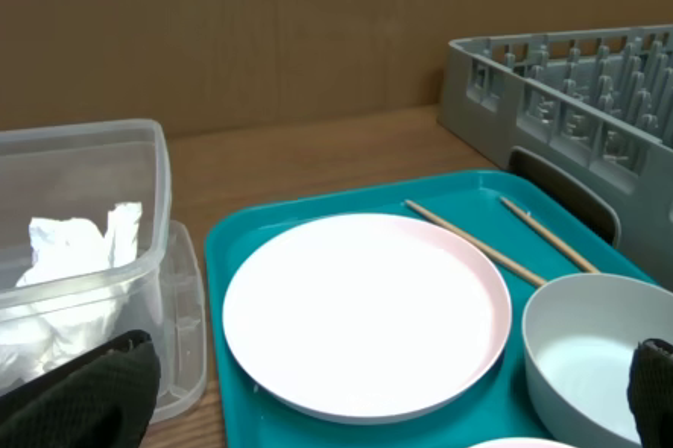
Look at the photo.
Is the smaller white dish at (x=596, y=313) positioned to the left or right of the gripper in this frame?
right
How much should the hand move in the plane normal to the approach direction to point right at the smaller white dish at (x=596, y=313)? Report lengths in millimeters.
128 mm to the right, 141 mm down
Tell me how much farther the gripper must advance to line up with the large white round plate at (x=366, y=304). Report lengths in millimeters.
~200 mm
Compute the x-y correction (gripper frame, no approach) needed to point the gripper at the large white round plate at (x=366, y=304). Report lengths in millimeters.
20 mm to the left, 154 mm down
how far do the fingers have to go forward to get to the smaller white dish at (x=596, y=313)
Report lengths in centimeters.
~17.6 cm
